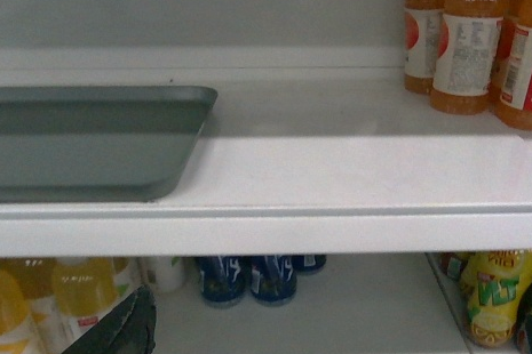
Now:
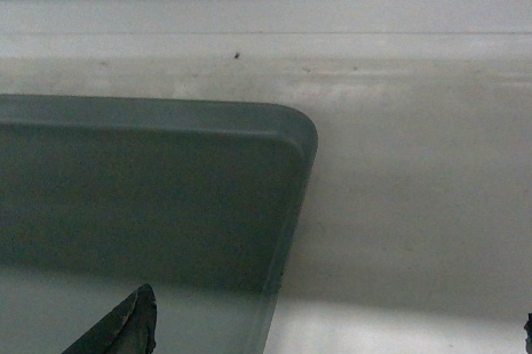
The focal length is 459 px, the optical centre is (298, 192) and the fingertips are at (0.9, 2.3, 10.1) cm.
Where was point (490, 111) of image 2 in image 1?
[296, 93]
